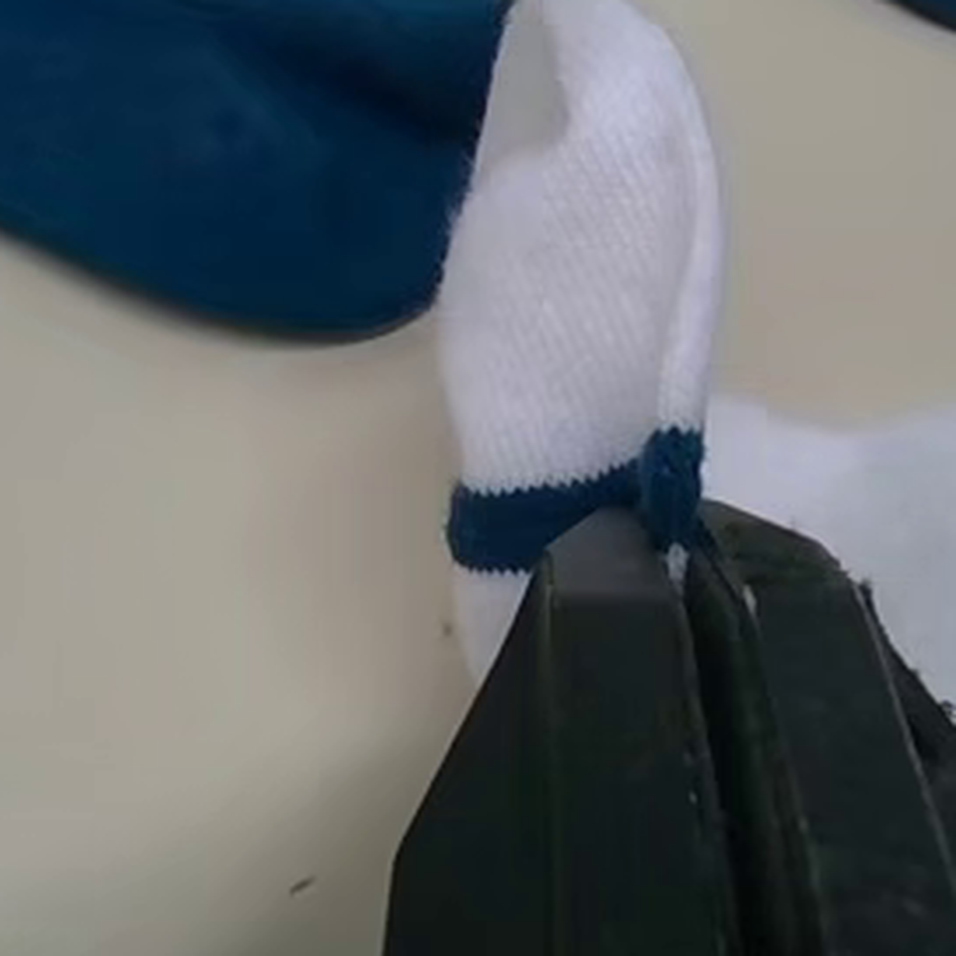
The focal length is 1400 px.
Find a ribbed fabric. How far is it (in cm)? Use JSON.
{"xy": [586, 250], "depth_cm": 9.9}
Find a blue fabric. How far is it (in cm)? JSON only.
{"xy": [509, 523], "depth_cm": 10.1}
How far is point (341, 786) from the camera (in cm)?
12.6
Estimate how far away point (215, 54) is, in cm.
17.9
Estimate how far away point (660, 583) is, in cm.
7.8
